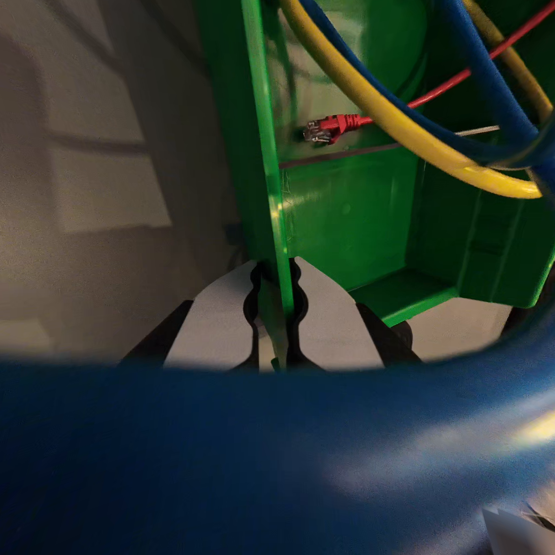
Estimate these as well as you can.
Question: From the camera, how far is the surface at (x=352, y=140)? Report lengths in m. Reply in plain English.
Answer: From the lens, the surface at (x=352, y=140) is about 0.181 meters away.

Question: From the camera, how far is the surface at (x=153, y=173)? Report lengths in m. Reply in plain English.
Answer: From the lens, the surface at (x=153, y=173) is about 0.141 meters away.

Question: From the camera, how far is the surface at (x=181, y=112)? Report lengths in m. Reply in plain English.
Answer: From the lens, the surface at (x=181, y=112) is about 0.136 meters away.

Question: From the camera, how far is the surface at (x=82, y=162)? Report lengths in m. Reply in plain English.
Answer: From the lens, the surface at (x=82, y=162) is about 0.126 meters away.

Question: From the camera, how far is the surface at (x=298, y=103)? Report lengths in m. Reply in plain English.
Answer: From the lens, the surface at (x=298, y=103) is about 0.156 meters away.

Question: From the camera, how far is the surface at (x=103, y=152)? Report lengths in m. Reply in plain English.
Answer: From the lens, the surface at (x=103, y=152) is about 0.128 meters away.

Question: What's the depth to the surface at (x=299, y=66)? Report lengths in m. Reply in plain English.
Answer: The depth of the surface at (x=299, y=66) is 0.149 meters.

